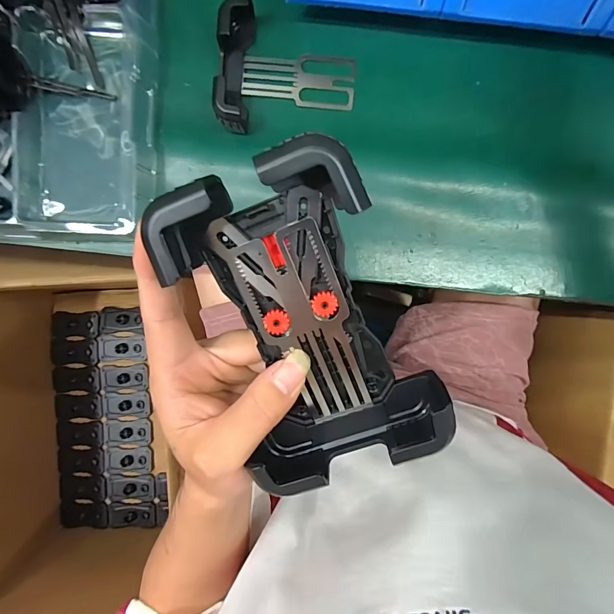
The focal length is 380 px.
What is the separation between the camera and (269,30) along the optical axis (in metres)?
0.33

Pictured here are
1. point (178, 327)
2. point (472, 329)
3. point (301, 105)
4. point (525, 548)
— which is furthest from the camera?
point (472, 329)

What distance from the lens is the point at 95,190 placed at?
1.270 ft

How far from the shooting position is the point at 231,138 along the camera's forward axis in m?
0.35

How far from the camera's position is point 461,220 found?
336 mm

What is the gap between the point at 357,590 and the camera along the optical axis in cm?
23.0

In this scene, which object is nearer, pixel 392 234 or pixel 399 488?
pixel 399 488

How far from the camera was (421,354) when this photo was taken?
1.781 feet

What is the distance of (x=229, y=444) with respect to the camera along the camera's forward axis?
16.9 cm

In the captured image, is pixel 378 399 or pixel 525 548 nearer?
pixel 378 399

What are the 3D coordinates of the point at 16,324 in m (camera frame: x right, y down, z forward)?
(-0.599, 0.036, 0.770)

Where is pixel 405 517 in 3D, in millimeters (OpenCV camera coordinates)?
(71, 151, 273)

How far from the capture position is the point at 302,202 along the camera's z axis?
0.16 metres

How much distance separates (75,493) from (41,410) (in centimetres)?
21.6

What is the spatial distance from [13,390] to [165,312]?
32.67 inches

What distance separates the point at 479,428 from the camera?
14.09 inches

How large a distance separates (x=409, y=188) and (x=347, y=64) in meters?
0.12

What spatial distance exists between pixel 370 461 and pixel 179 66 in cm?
39.2

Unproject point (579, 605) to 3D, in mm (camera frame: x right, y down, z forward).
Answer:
(141, 154, 198)

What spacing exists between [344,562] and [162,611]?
0.515 feet

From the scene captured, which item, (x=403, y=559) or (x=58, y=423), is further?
(x=58, y=423)

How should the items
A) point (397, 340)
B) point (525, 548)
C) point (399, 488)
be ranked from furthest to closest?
point (397, 340)
point (399, 488)
point (525, 548)

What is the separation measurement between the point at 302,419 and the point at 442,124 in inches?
11.17
